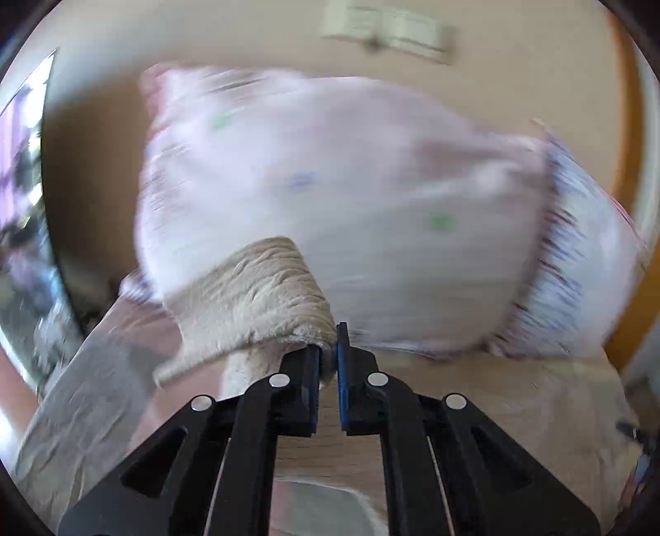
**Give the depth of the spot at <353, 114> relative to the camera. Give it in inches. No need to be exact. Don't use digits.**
Eight inches.

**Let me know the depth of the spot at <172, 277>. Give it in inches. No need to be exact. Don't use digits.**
Nine inches.

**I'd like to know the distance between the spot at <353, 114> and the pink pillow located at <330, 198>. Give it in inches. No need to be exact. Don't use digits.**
Three inches.

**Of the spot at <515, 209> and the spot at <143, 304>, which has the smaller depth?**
The spot at <515, 209>.

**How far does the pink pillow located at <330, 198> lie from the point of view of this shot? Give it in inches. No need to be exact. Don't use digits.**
Nine inches.

